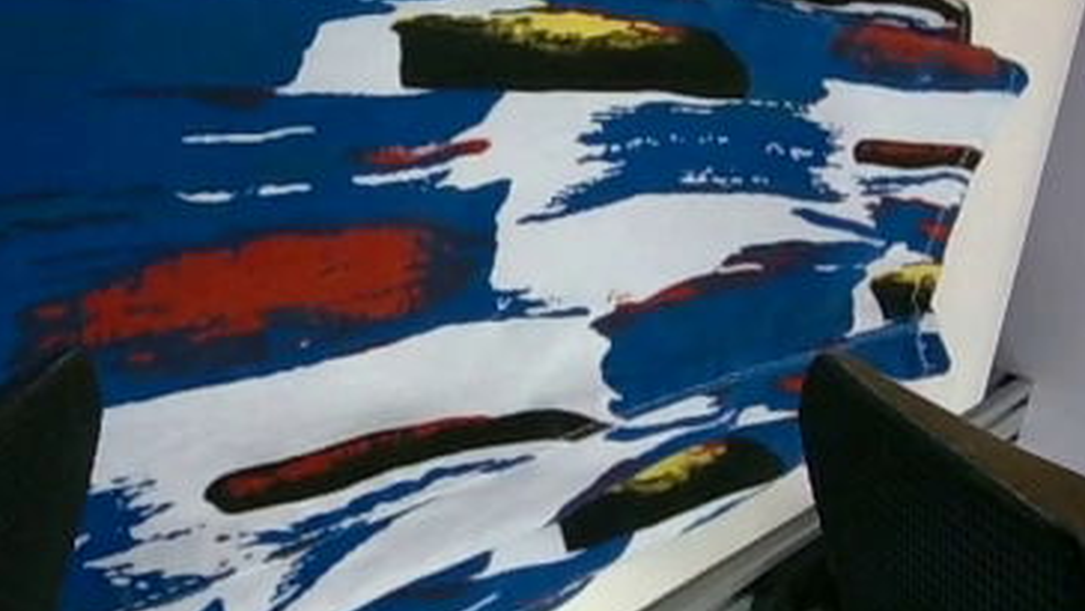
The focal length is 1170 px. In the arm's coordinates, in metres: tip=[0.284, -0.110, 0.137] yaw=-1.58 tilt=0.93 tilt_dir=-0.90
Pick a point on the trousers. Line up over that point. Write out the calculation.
Trousers: at (114, 162)
Going straight down, the gripper lands at: (24, 183)
Offset right in the picture ≈ 0.019 m
Offset up in the picture ≈ 0.000 m
Picture right, in the arm's axes = (cos(yaw), sin(yaw)) = (cos(-1.58), sin(-1.58)) = (-0.009, -1.000)
Picture up, in the arm's axes = (-sin(yaw), cos(yaw)) = (1.000, -0.009)
Move = offset right · picture right + offset up · picture up = 0.019 · (-0.009, -1.000) + 0.000 · (1.000, -0.009) = (0.000, -0.019) m
Goal = tip + move = (0.284, -0.110) + (0.000, -0.019) = (0.284, -0.129) m
Distance to move = √(0.000² + (-0.019)²) = 0.019 m
Lined up before moving (within 0.02 m)? 0.019 < 0.02, so yes
